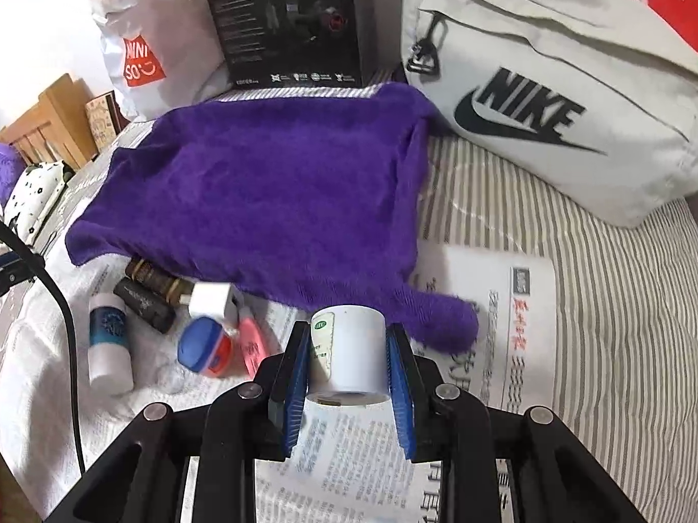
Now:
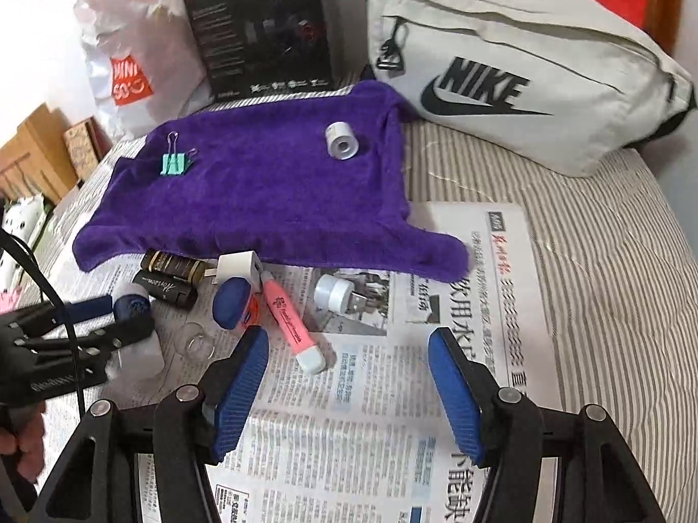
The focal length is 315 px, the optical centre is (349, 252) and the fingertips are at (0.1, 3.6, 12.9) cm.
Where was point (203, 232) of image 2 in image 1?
[182, 252]
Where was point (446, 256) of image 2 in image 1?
[451, 324]
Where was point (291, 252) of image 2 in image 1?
[275, 289]
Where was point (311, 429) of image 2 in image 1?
[264, 495]
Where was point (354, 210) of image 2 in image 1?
[356, 243]
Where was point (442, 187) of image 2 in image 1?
[465, 225]
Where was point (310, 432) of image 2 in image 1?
[263, 497]
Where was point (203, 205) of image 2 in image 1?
[195, 211]
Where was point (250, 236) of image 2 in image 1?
[229, 266]
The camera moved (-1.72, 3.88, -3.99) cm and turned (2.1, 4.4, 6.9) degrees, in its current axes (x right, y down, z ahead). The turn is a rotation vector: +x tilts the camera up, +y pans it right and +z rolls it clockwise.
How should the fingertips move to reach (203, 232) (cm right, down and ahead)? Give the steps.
Same point in image 1: (182, 252)
Lens distortion: too large to triangulate
Depth by eye: about 23.3 cm
Right of the camera: about -11.6 cm
Down from the camera: about -1.6 cm
Offset = (right, down, depth) - fingertips = (-11.6, -1.6, 23.3) - (0.1, 3.6, 12.9) = (-11.7, -5.2, 10.4) cm
Is that point where the fingertips would close? no
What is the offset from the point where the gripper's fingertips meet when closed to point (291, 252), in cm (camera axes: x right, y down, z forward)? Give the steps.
Same point in image 1: (275, 289)
Lens distortion: small
With the camera's turn undone = (275, 289) rotated by (-2.1, -4.4, -6.9) degrees = (254, 312)
Parallax in y = 312 - 252 = 60 px
Pixels from centre = 312 - 252 = 60 px
Depth = (focal length * move down - pixels from centre * move ahead) / parallax = (315 * 3.88 - 60 * (-3.99)) / 60 = (1222.2 - (-239.4)) / 60 = 1461.6 / 60 = 24.4 cm
Right of the camera = (x - centre x) * depth / focal length = (291 - 349) * 24.4 / 315 = -4.5 cm
Down from the camera = (y - centre y) * depth / focal length = (252 - 252) * 24.4 / 315 = 0.0 cm
Offset = (right, down, depth) - fingertips = (-4.5, 0.0, 24.4) - (0.1, 3.6, 12.9) = (-4.6, -3.6, 11.5) cm
Is that point where the fingertips would close? no
